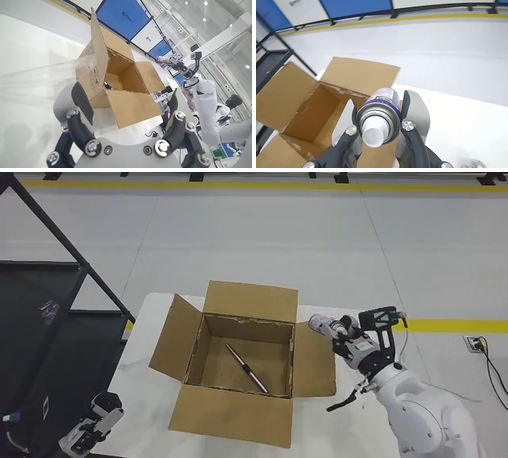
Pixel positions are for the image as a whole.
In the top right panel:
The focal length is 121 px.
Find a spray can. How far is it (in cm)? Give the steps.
Location: (383, 106)
Endpoints: (356, 119), (400, 115)
Span in the image = √((400 − 356)² + (119 − 115)²) = 44 px
True span ≈ 3.8 cm
Distance = focal length × true span ÷ span in the image = 121 × 3.8 ÷ 44 = 10.4 cm
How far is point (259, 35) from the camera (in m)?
2.706
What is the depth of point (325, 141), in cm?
49.4
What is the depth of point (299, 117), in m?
0.436
